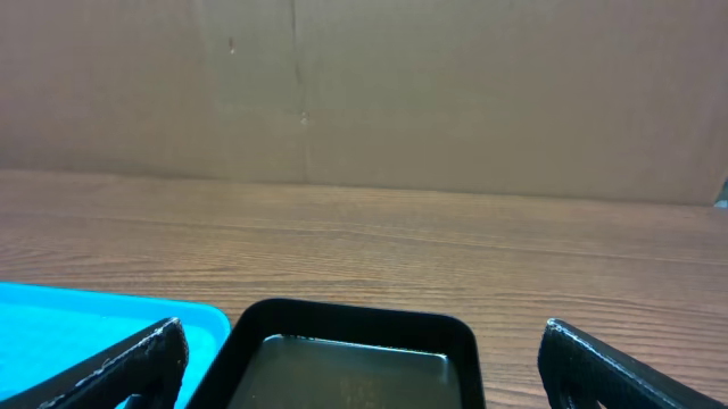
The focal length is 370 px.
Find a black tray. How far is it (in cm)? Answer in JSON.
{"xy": [316, 356], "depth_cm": 31.0}
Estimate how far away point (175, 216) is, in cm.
54.2
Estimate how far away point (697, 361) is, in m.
0.308
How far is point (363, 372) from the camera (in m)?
0.296
